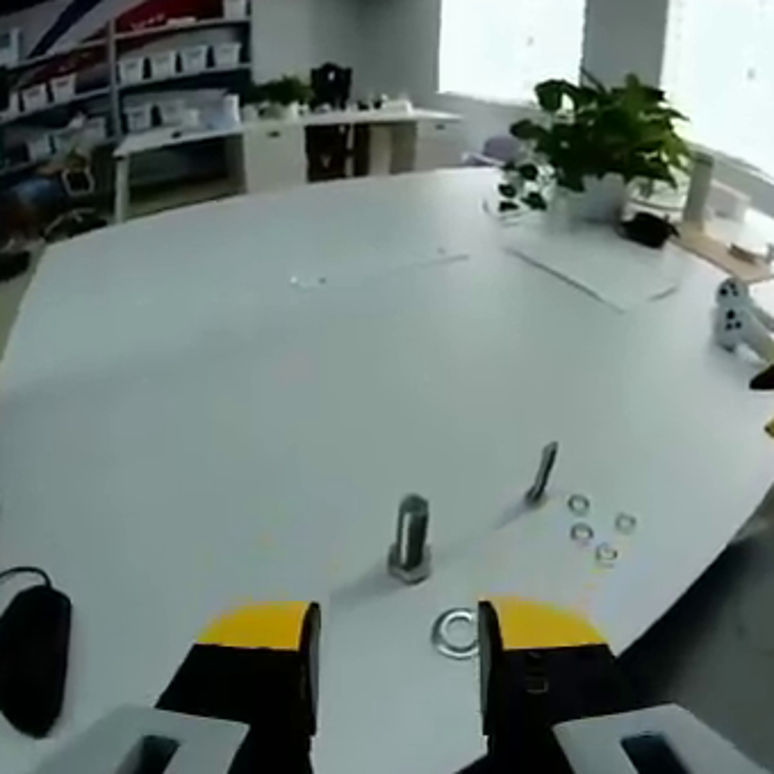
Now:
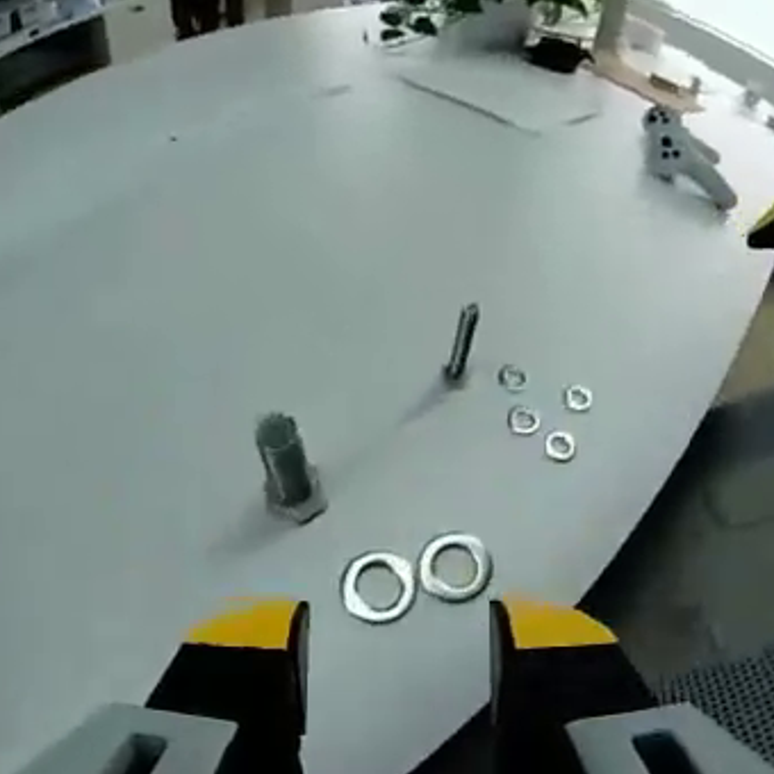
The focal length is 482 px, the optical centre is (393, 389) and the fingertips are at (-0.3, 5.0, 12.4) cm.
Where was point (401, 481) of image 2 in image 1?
[488, 565]
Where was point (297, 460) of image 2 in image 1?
[421, 532]
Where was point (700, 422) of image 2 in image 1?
[723, 548]
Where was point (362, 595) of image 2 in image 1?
[447, 639]
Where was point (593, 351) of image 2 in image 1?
[645, 488]
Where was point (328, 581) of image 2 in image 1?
[424, 627]
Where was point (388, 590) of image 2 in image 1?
[466, 637]
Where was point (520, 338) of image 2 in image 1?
[589, 474]
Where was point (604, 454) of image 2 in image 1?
[640, 563]
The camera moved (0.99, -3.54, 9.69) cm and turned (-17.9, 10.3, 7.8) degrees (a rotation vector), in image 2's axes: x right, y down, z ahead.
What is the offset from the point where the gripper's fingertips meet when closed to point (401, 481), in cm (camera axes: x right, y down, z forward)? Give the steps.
Match in image 1: (488, 565)
Lens distortion: too large to triangulate
Estimated depth ≈ 24.8 cm
Right of the camera = (x - centre x) · depth / focal length = (401 - 393) · 24.8 / 482 = 0.4 cm
Down from the camera = (y - centre y) · depth / focal length = (481 - 389) · 24.8 / 482 = 4.7 cm
Offset = (right, down, depth) - fingertips = (0.4, 4.7, 24.8) - (-0.3, 5.0, 12.4) = (0.7, -0.3, 12.4) cm
Would closing now pinch that exact spot? no
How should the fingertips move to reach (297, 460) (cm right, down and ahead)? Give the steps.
Match in image 1: (421, 532)
Lens distortion: small
Without the rotation = (421, 532) rotated by (17.9, -10.3, -7.8) degrees = (343, 379)
Parallax in y = 379 - 460 = -81 px
Pixels from centre = 379 - 389 = -10 px
Depth = (focal length · move down - pixels from centre · move ahead) / parallax = (482 · (-3.54) - (-10) · 9.69) / (-81) = (-1706.28 - (-96.9)) / (-81) = -1609.38 / (-81) = 19.9 cm
Right of the camera ≈ -4.1 cm
Down from the camera ≈ 3.0 cm
Offset = (right, down, depth) - fingertips = (-4.1, 3.0, 19.9) - (-0.3, 5.0, 12.4) = (-3.8, -2.0, 7.5) cm
Would closing now pinch that exact spot? no
